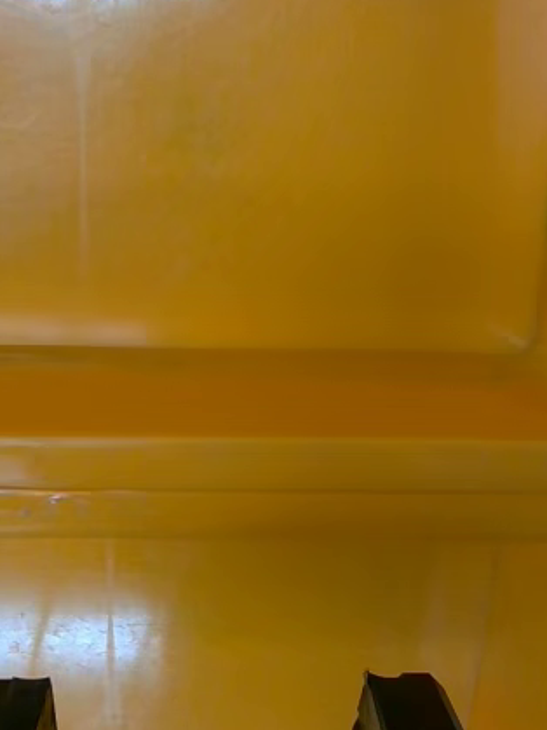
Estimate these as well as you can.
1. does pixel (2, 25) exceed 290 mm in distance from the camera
no
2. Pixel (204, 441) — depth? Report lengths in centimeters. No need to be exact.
The depth is 17 cm.
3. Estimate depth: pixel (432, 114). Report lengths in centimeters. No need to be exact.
I'd say 22 cm.
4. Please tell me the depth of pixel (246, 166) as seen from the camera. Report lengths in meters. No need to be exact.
Maybe 0.22 m.
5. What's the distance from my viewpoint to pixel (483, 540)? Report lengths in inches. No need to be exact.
Its depth is about 7 in.
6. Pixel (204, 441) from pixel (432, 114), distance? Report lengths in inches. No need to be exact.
Estimated: 5 in.
